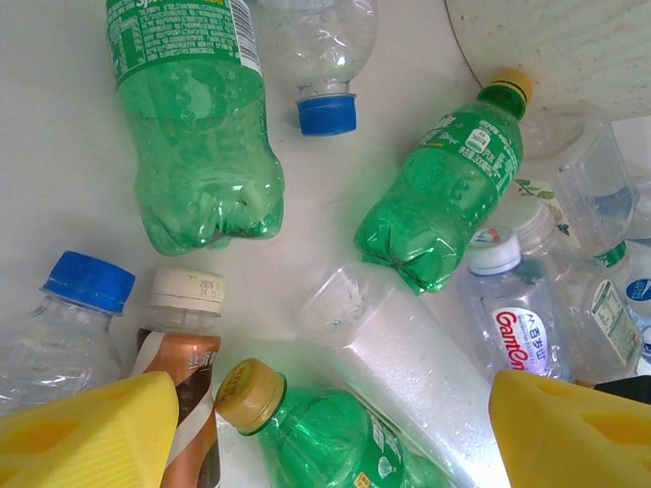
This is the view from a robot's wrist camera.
**In the robot's view, is the green Sprite bottle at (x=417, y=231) narrower than 100 millimetres?**
yes

**Is it left or right that the white cap at (x=493, y=248) needs to move in order to be horizontally centred in the image?**
left

